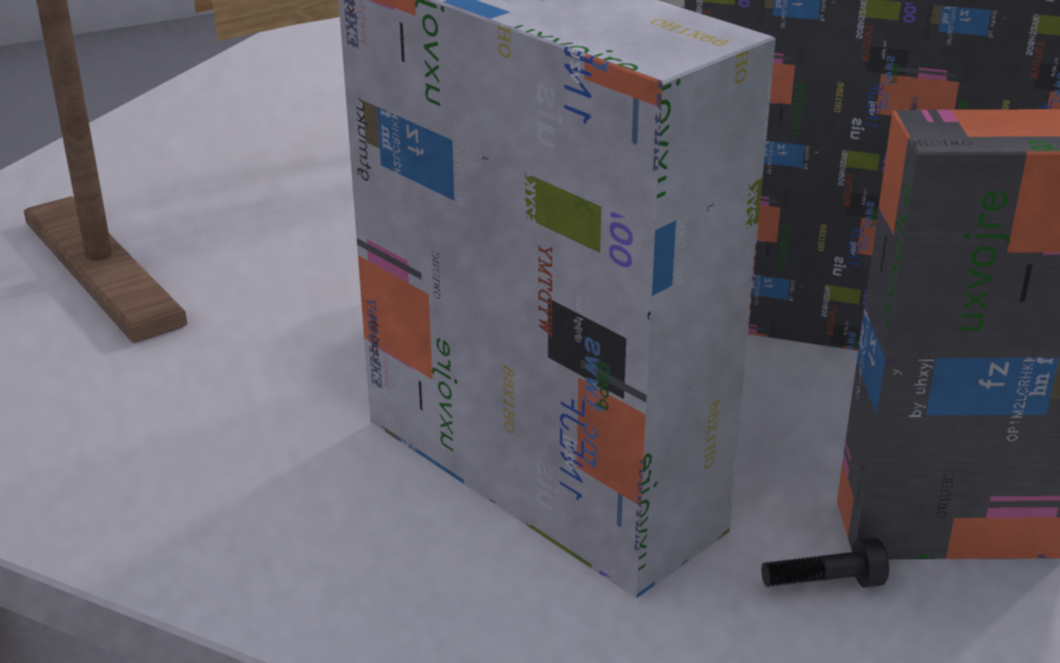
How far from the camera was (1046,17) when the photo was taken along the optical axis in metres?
0.601

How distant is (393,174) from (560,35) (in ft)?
0.384

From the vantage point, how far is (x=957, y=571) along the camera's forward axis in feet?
1.872

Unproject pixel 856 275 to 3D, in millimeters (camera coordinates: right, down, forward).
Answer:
(159, -27, 688)

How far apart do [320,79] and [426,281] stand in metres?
0.477

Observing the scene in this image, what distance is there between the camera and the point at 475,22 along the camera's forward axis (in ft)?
1.630

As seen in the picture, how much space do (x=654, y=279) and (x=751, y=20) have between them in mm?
207

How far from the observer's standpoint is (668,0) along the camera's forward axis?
3.664 feet

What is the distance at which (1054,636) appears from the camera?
21.22 inches

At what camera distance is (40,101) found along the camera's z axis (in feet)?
10.066

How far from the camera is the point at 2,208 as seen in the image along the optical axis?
0.845 m

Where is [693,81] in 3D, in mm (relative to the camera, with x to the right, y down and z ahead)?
(52, -80, 454)

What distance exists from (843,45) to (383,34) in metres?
0.217

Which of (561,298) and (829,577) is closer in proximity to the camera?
(561,298)

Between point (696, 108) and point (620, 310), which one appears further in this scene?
point (620, 310)

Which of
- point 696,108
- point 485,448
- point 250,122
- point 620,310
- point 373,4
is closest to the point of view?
point 696,108

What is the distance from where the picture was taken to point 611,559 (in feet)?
1.833
